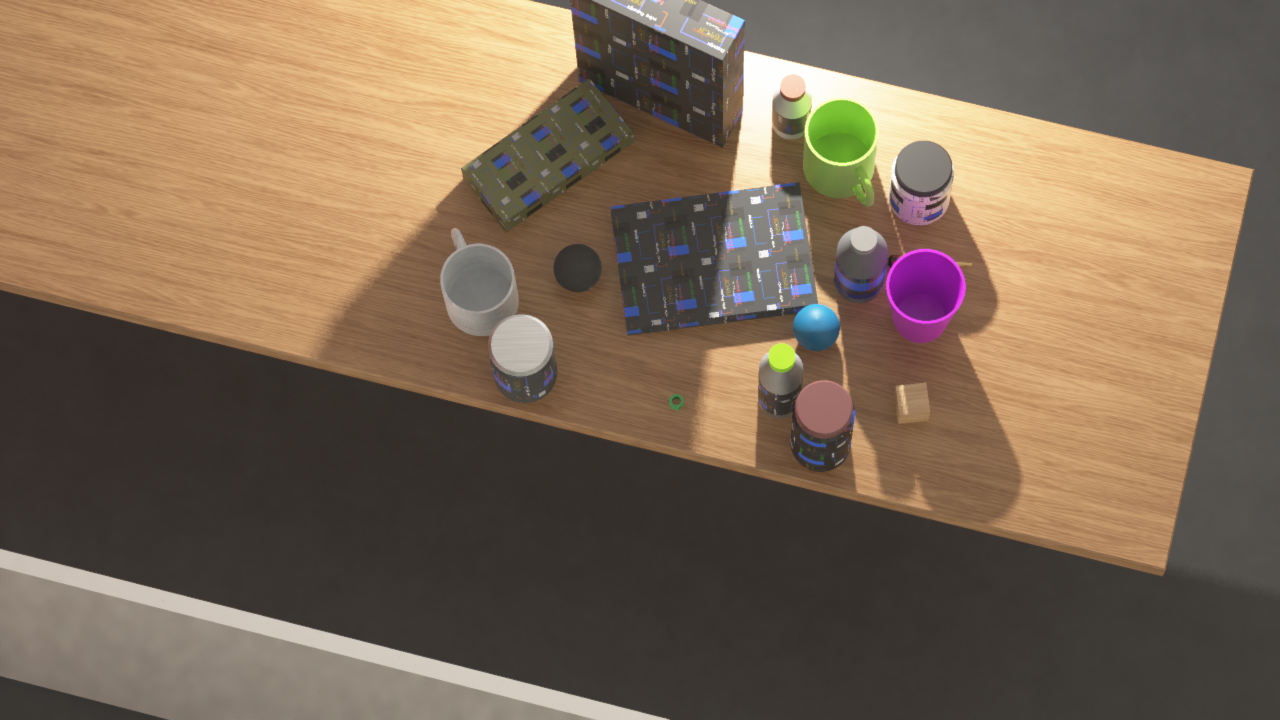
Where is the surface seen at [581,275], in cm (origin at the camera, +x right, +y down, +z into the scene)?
(-6.8, -9.8, 379.4)

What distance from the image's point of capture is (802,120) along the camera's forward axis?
384.6 cm

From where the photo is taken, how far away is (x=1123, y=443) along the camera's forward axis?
148.37 inches

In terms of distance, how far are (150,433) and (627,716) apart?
45.17 inches

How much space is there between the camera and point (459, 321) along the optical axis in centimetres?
379.9

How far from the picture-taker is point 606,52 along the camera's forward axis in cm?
379.1

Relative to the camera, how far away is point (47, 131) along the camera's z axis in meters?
3.920

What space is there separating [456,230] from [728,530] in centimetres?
78.9

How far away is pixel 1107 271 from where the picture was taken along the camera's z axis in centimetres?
383.3

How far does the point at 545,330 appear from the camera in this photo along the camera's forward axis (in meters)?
3.712

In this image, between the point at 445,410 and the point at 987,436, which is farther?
the point at 445,410

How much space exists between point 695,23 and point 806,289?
357mm

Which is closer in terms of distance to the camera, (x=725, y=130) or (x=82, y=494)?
(x=725, y=130)

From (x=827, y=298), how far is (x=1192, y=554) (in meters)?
0.824

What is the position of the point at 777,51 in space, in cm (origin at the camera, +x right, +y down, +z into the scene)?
(19.4, -43.5, 461.7)

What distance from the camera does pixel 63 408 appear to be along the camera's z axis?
448.0 cm
